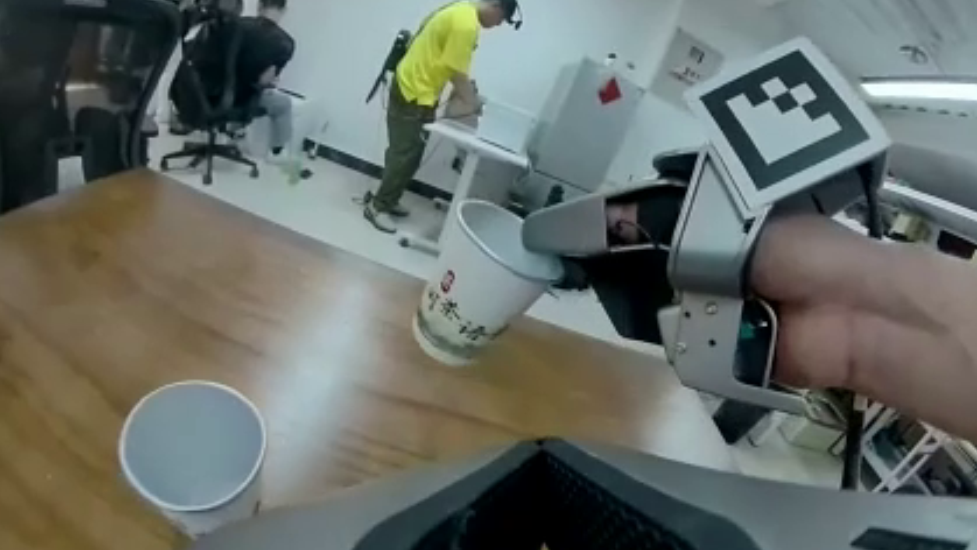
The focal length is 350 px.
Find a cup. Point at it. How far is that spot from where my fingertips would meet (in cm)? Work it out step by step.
Where the fingertips would meet: at (564, 419), depth: about 11.0 cm
Cup: at (490, 278), depth: about 18.4 cm
Forward = object depth - fingertip depth = 18.4 - 11.0 = 7.4 cm
Right of the fingertips: about -3.4 cm
Down from the fingertips: about -4.3 cm
Straight-line distance = sqrt(forward^2 + right^2 + down^2) = sqrt(7.4^2 + (-3.4)^2 + (-4.3)^2) = 9.2 cm
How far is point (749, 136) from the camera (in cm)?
12.8
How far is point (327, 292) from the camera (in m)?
0.388
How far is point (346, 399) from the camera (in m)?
0.277
